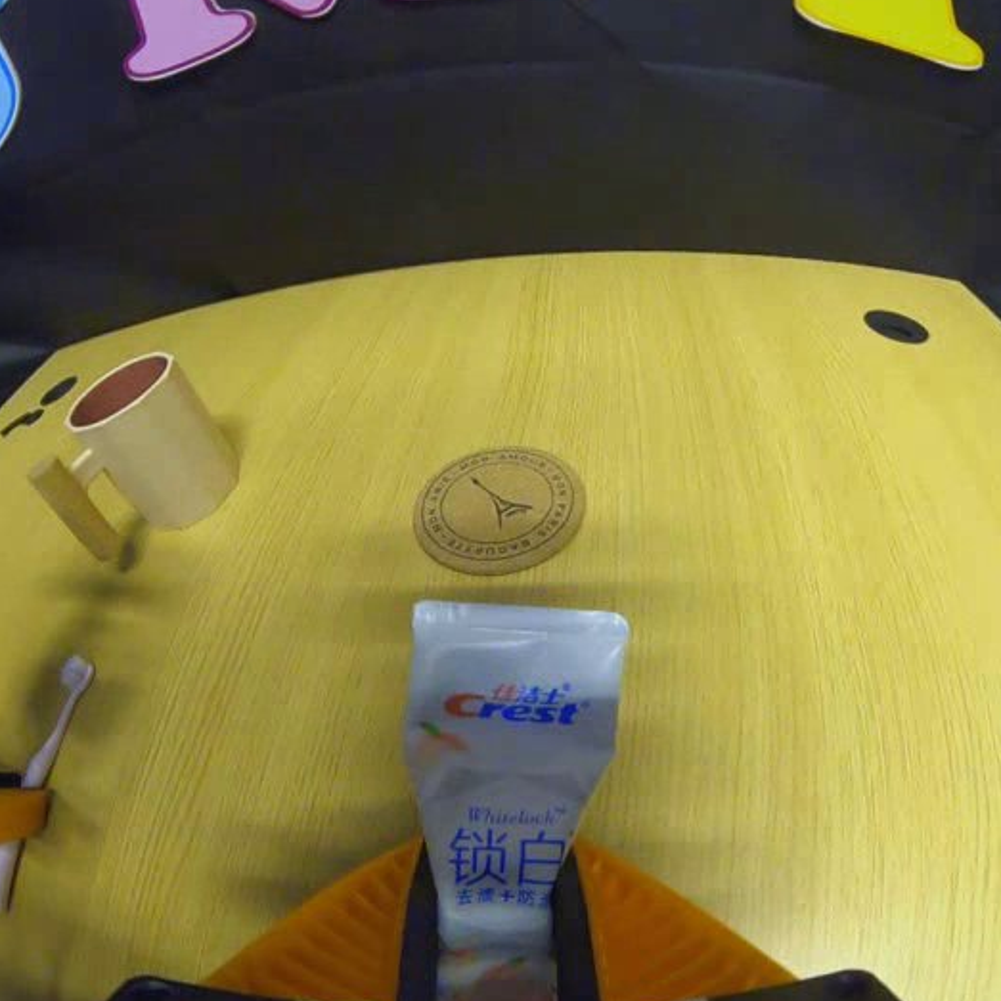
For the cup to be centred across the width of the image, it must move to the right.
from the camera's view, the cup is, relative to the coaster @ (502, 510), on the left.
